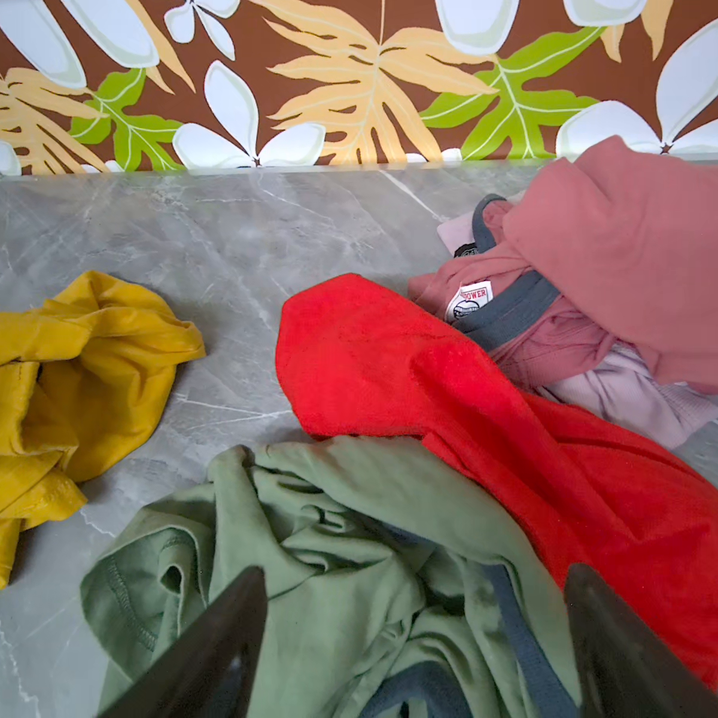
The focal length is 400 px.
[request] Describe the move, relative to the hand, that would put the fingertips at the pink garment near [711, 280].
[reply] Right by 0.193 m, up by 0.013 m, forward by 0.187 m.
[request] How far off is the red cloth near [461, 398] from whoever took this picture?
[reply] 0.233 m.
[request] Quick check: fingertips to the olive-green garment near [337, 528], along the approach axis, how far?
[reply] 0.098 m.
[request] Lateral shift needed to align the end effector with the red cloth near [461, 398]?
[reply] Right by 0.030 m.
[request] What's the left-right separation from the fingertips to the olive-green garment near [337, 528]?
[reply] Left by 0.040 m.
